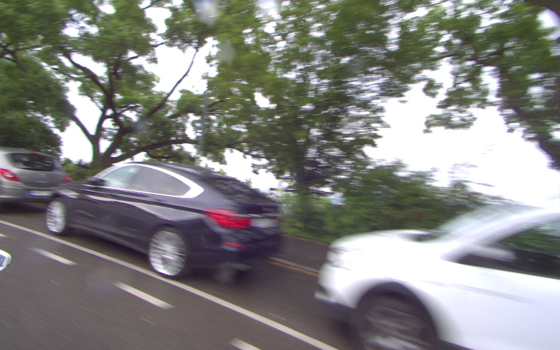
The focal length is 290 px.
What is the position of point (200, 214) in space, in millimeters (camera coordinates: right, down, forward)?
(-1079, 410, 3847)

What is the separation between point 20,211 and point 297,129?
7344mm

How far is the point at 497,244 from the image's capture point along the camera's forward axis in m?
2.25

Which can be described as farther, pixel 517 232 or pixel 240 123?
pixel 240 123

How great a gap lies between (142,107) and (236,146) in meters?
8.67

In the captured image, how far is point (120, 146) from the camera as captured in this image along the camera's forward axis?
619 inches

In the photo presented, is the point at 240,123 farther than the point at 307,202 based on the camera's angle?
No

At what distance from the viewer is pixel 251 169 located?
1776 cm

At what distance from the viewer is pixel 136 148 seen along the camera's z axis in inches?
613

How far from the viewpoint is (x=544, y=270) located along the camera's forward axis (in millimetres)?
3166

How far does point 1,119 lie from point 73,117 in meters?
3.02

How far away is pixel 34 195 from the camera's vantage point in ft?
22.4

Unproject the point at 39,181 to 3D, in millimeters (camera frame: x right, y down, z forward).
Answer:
(-5863, -27, 6968)

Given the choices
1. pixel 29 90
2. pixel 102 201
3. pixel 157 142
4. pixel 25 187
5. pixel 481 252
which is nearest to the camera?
pixel 481 252

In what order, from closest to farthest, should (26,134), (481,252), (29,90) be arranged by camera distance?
(481,252) → (29,90) → (26,134)

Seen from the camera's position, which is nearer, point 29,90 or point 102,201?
point 102,201

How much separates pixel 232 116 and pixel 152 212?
5333 millimetres

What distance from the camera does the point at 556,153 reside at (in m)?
7.15

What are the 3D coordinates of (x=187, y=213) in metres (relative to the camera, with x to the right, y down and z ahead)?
(-1.27, 0.39, 3.89)

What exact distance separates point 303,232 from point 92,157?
12892mm

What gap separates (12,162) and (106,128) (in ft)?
40.2

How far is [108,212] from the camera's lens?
4.61 m

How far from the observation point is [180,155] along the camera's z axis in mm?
16807
